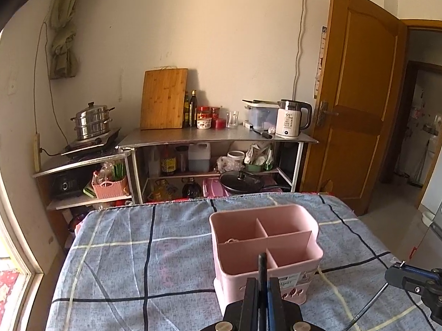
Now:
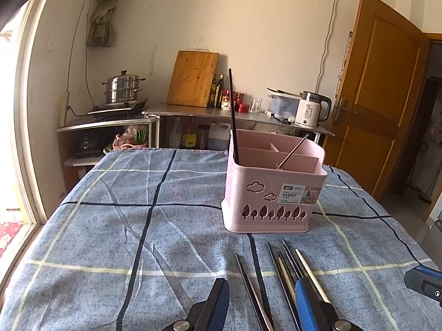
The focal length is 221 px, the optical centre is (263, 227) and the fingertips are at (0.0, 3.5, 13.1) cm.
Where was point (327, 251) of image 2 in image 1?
[326, 323]
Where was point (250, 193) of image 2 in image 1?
[243, 292]
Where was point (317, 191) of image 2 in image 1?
[313, 272]
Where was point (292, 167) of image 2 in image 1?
[283, 251]
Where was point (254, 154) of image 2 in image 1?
[240, 248]
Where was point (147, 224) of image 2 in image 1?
[146, 325]
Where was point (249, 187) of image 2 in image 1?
[241, 289]
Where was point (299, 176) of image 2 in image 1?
[293, 267]
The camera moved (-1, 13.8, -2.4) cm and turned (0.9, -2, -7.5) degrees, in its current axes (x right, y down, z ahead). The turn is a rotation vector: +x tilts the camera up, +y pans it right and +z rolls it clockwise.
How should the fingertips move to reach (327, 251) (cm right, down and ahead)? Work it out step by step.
Match in image 1: (326, 323)
Lens distortion: too large to triangulate
Depth ≈ 34.7 cm
Right of the camera ≈ 10.3 cm
Down from the camera ≈ 3.9 cm
From the fingertips = (right, down, depth) − fingertips = (10.3, 3.9, 34.7) − (0.0, 3.5, 13.1) = (10.3, 0.4, 21.6) cm
Is that point where the fingertips would close? no
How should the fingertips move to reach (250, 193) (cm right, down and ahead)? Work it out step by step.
Match in image 1: (243, 292)
Lens distortion: small
Without the rotation = (243, 292) rotated by (-0.9, 2, 7.5) degrees = (242, 293)
Disparity in y = 293 − 193 = 100 px
Pixels from centre = 293 − 227 = 66 px
Depth = (focal length × move down − pixels from centre × move ahead) / disparity = (221 × 13.8 − 66 × (-2.4)) / 100 = (3049.8 − (-158.4)) / 100 = 3208.2 / 100 = 32.1 cm
Right of the camera = (x − centre x) × depth / focal length = (250 − 263) × 32.1 / 221 = -1.9 cm
Down from the camera = (y − centre y) × depth / focal length = (193 − 227) × 32.1 / 221 = -4.9 cm
From the fingertips = (right, down, depth) − fingertips = (-1.9, -4.9, 32.1) − (0.0, 3.5, 13.1) = (-1.9, -8.4, 19.0) cm
Is that point where the fingertips would close? no
